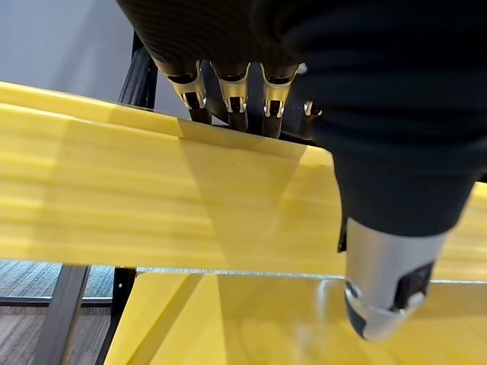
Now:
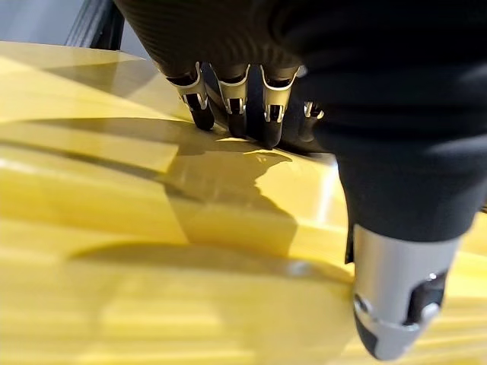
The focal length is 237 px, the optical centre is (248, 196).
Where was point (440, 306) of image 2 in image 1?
on the gripper
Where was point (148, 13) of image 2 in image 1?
on the gripper
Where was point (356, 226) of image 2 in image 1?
on the gripper
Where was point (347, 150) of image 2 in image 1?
on the gripper
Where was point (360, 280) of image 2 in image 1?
on the gripper
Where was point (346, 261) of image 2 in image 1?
on the gripper
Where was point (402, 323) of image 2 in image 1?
on the gripper
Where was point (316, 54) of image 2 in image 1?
on the gripper
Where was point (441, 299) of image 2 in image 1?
on the gripper
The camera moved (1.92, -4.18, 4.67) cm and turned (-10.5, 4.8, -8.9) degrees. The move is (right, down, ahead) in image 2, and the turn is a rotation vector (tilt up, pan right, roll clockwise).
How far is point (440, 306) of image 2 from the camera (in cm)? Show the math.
In image 1: it moves with the camera, so can't triangulate
Estimated depth ~ 7.4 cm
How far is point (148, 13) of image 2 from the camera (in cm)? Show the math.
In image 1: it moves with the camera, so can't triangulate
Estimated depth ~ 6.7 cm
